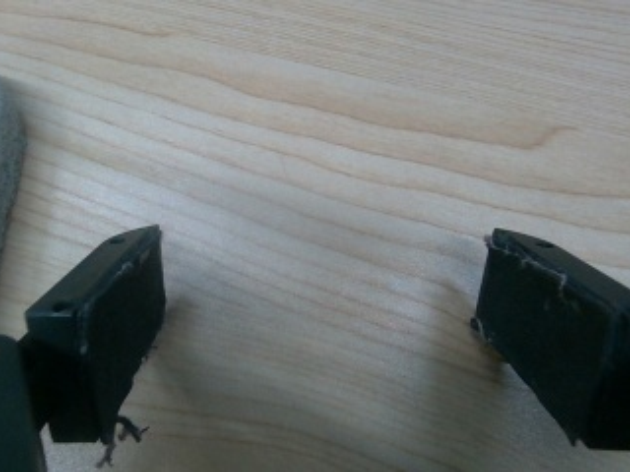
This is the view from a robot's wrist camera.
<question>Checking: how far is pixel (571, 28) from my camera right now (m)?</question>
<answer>Estimated at 0.162 m.</answer>
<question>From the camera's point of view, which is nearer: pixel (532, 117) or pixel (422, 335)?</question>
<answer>Should be pixel (422, 335).</answer>
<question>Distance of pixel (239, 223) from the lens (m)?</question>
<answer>Somewhere near 0.114 m.</answer>
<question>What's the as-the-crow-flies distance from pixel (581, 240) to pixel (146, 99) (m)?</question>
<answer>That's roughly 0.133 m.</answer>
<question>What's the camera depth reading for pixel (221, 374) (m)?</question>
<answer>The depth is 0.095 m.</answer>
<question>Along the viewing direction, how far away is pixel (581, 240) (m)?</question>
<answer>Maybe 0.120 m.</answer>
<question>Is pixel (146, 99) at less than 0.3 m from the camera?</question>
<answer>Yes</answer>
